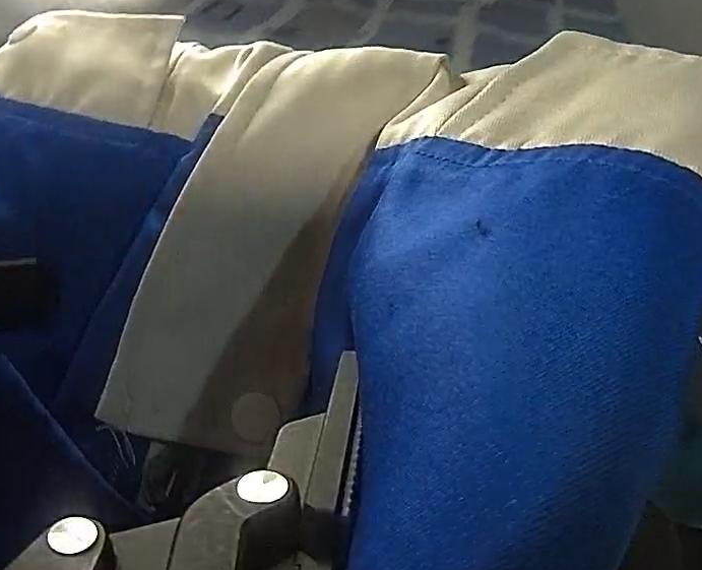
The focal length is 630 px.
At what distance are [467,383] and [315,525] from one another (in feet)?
0.09

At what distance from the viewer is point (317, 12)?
0.88 m

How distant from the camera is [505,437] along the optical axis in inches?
2.93

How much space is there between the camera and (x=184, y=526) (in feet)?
0.25

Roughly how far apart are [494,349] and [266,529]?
3.9 centimetres

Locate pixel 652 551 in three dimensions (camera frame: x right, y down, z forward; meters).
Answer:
(0.037, 0.035, 0.067)

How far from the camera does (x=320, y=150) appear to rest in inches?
6.07

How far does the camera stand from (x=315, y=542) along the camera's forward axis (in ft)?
0.26

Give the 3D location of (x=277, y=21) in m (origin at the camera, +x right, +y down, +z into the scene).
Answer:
(-0.113, -0.380, 0.846)

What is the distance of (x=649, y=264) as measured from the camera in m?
0.08

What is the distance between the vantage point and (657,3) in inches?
51.94

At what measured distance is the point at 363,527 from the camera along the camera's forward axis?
0.258ft

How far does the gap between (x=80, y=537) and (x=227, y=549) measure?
20 mm

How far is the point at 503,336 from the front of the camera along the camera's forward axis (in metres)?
0.08

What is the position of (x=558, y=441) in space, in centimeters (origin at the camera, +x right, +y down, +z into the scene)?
(2.5, 2.0, 7.2)

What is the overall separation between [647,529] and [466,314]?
0.04m

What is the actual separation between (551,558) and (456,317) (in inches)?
1.53

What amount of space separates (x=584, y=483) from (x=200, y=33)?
0.87 metres
